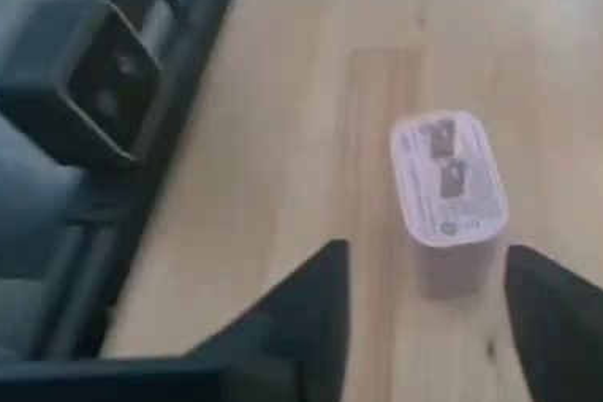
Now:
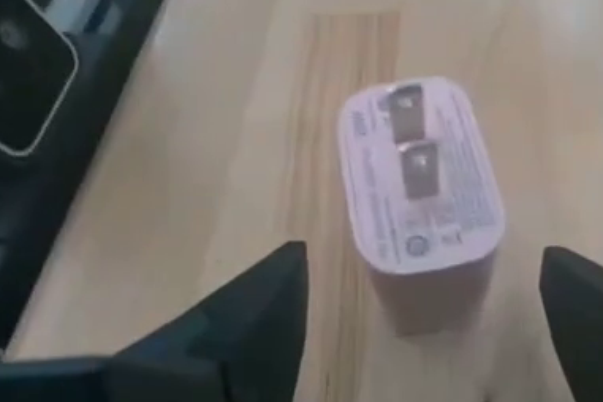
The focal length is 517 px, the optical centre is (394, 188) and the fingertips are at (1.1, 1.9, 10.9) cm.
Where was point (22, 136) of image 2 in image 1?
[127, 142]
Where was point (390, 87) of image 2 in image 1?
[427, 119]
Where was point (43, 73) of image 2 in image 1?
[142, 91]
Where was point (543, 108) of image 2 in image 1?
[536, 128]
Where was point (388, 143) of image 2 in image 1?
[427, 157]
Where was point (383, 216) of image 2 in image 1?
[425, 207]
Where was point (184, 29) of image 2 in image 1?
[242, 55]
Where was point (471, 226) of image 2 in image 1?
[485, 217]
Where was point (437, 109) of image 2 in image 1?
[462, 136]
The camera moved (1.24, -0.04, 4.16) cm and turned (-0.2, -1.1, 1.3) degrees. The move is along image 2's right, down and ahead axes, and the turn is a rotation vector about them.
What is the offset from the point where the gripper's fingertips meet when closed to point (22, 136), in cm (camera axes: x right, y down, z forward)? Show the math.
In image 1: (127, 142)
Lens distortion: small
With the camera's turn undone = (127, 142) rotated by (0.2, 1.1, -1.3) degrees = (138, 147)
Parallax in x = 138 - 22 = 116 px
Pixels from centre = 138 - 394 = -256 px
Depth = (focal length * move right - pixels from centre * move ahead) / parallax = (517 * 1.24 - (-256) * 4.16) / 116 = (641.08 - (-1064.96)) / 116 = 1706.04 / 116 = 14.7 cm
Right of the camera = (x - centre x) * depth / focal length = (22 - 394) * 14.7 / 517 = -10.6 cm
Down from the camera = (y - centre y) * depth / focal length = (136 - 188) * 14.7 / 517 = -1.5 cm
From the fingertips = (right, down, depth) - fingertips = (-10.6, -1.5, 14.7) - (1.1, 1.9, 10.9) = (-11.7, -3.4, 3.8) cm
Between the fingers? no
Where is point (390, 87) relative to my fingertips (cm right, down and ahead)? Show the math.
In image 1: (427, 119)
Lens distortion: small
With the camera's turn undone = (427, 119) rotated by (0.2, 1.1, -1.3) degrees = (435, 116)
Parallax in x = 435 - 390 = 45 px
Pixels from centre = 435 - 394 = 41 px
Depth = (focal length * move right - pixels from centre * move ahead) / parallax = (517 * 1.24 - 41 * 4.16) / 45 = (641.08 - 170.56) / 45 = 470.52 / 45 = 10.5 cm
Right of the camera = (x - centre x) * depth / focal length = (390 - 394) * 10.5 / 517 = -0.1 cm
Down from the camera = (y - centre y) * depth / focal length = (87 - 188) * 10.5 / 517 = -2.1 cm
From the fingertips = (right, down, depth) - fingertips = (-0.1, -2.1, 10.5) - (1.1, 1.9, 10.9) = (-1.2, -4.0, -0.4) cm
Between the fingers? no
